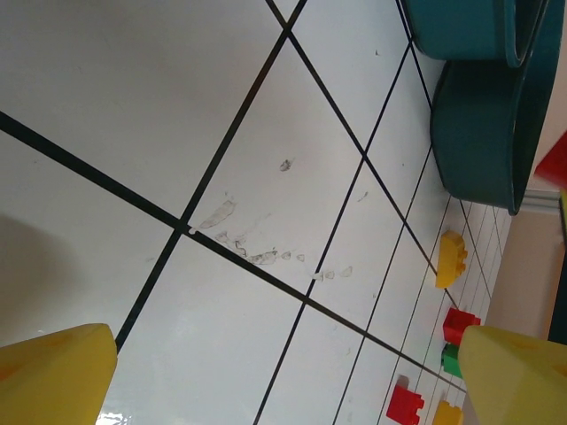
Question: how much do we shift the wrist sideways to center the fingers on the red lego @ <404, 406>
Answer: 11.8 cm to the right

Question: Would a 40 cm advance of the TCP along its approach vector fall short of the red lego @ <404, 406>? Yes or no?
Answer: no

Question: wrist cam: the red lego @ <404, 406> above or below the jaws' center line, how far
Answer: 24.9 cm down

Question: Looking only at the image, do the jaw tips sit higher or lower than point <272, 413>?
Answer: higher

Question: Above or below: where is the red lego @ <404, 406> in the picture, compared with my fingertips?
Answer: below

